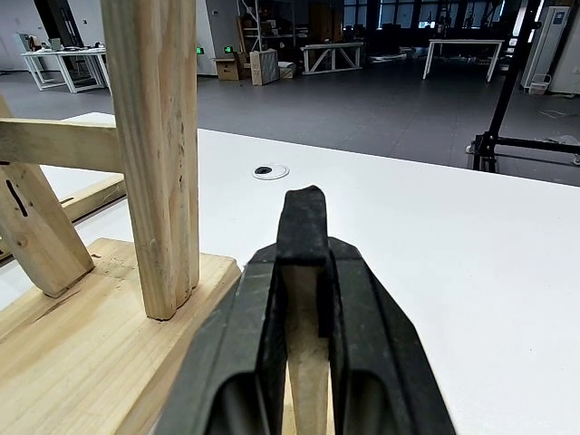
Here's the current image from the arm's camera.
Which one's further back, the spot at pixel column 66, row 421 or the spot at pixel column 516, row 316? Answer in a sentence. The more distant is the spot at pixel column 516, row 316.
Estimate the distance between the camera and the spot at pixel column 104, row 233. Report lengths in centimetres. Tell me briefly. That's 31.7 centimeters.
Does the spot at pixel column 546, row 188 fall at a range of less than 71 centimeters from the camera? Yes
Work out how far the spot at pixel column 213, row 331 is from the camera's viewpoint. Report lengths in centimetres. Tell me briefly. About 6.1 centimeters.
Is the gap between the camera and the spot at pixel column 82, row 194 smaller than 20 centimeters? No
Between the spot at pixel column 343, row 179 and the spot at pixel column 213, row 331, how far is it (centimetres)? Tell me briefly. Looks like 36.2 centimeters.
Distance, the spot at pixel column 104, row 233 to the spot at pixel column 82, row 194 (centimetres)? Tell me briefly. Best guess: 7.5 centimeters.
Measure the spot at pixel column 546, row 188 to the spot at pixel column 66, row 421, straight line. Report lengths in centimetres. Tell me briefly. ~51.0 centimeters
